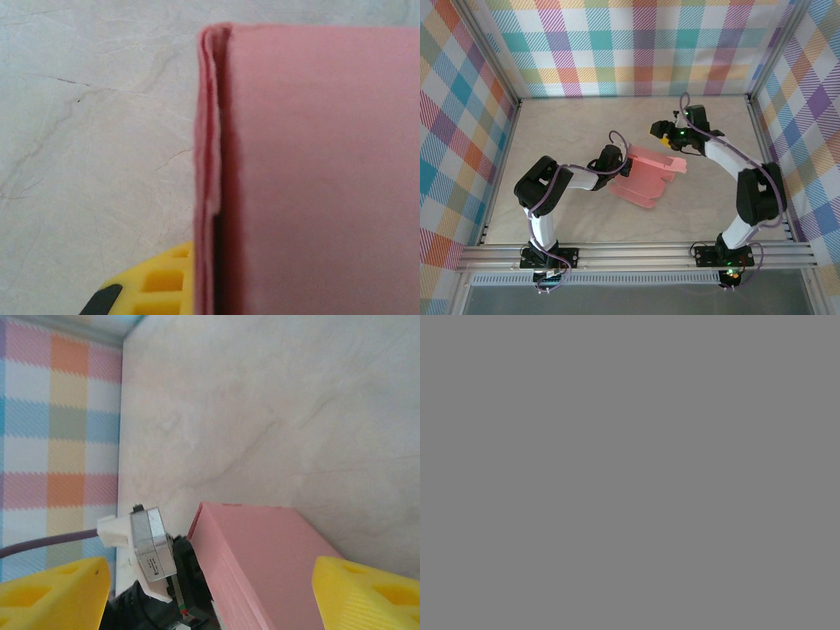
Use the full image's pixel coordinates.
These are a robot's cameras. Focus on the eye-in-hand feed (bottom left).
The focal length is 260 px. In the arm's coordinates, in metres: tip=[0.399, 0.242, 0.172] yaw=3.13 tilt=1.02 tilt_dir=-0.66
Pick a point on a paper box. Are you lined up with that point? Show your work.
Paper box: at (262, 551)
Spot straight below the gripper: (383, 530)
Error right in the image ≈ -0.041 m
Error up in the image ≈ -0.009 m
Image right, in the arm's axes = (cos(yaw), sin(yaw)) = (cos(3.13), sin(3.13)) = (-1.000, 0.012)
Image up, in the arm's axes = (-sin(yaw), cos(yaw)) = (-0.012, -1.000)
Move = error right · image right + error up · image up = -0.041 · (-1.000, 0.012) + (-0.009) · (-0.012, -1.000) = (0.041, 0.009) m
Target = tip + move = (0.399, 0.242) + (0.041, 0.009) = (0.440, 0.251) m
Length of the move = √(0.041² + 0.009²) = 0.042 m
Lined up (within 0.02 m)? 0.042 ≥ 0.02, so no
